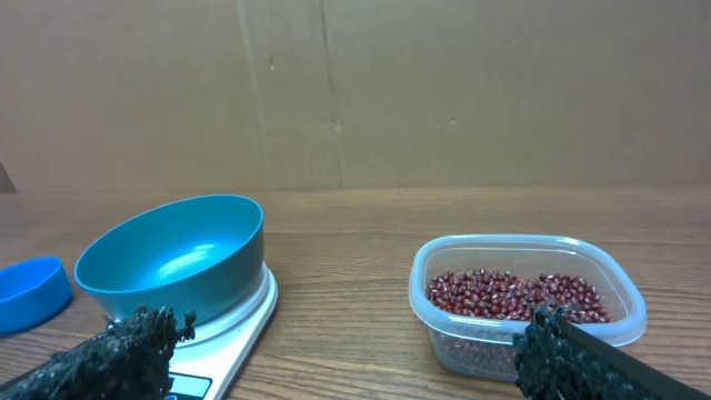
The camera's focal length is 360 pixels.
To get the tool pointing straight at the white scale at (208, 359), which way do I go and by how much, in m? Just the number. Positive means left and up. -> [0.123, -0.179]
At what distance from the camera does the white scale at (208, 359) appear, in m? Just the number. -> 0.303
